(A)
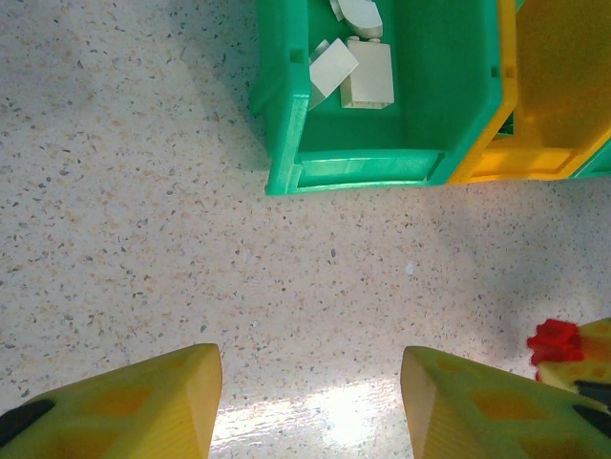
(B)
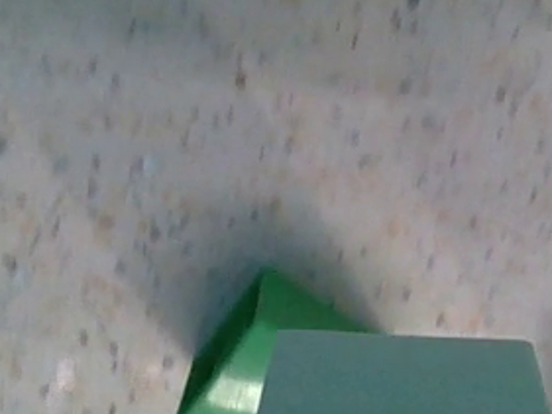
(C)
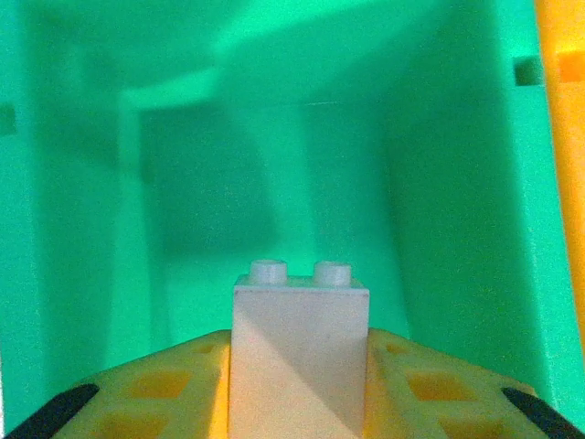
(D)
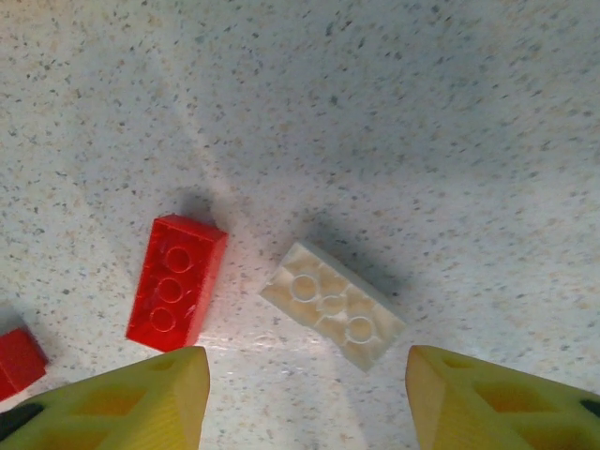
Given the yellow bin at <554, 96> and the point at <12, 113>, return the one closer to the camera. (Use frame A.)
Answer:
The point at <12, 113>.
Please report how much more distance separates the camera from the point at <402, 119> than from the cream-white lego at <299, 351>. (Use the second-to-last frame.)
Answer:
2.1 inches.
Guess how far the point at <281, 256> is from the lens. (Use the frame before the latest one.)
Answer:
5.8 inches.
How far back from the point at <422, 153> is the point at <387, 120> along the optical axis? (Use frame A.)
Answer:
1.6 inches.
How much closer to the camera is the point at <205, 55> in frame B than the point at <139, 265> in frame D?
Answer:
1.2 inches.
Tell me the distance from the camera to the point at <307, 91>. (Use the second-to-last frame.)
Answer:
5.7 inches.
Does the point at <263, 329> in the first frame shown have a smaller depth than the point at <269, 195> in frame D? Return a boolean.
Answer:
False
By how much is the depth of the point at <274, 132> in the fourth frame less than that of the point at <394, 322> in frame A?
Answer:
3.5 inches.
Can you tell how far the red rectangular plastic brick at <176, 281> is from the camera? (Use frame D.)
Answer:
6.9 inches.
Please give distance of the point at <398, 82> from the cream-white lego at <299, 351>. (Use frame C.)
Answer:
4.2 inches.
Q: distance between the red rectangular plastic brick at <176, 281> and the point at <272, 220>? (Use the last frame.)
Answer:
2.2 inches.
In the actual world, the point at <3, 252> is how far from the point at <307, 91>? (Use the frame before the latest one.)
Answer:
4.5 inches.
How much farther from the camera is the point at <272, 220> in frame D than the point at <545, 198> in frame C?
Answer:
4.3 inches.
